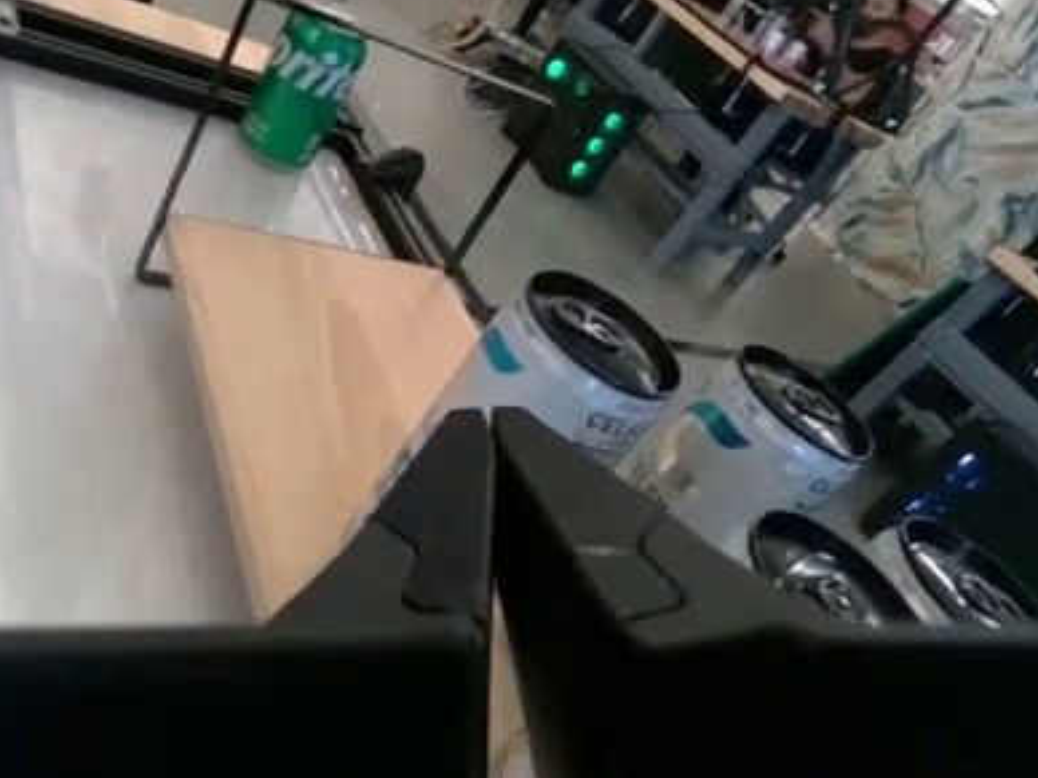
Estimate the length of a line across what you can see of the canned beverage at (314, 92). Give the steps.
Physical size: about 6.2 cm
Edges: (266, 69), (341, 105)
Size in the image = sqrt((341 - 266)^2 + (105 - 69)^2) = 83 px
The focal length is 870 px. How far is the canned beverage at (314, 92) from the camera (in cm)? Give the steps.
Depth = focal length * physical size / size in the image = 870 * 6.2 / 83 = 65.0 cm
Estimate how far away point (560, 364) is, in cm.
24.6
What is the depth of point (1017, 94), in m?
3.681
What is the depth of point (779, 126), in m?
3.059
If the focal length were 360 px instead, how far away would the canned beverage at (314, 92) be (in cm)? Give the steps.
Depth = focal length * physical size / size in the image = 360 * 6.2 / 83 = 26.9 cm
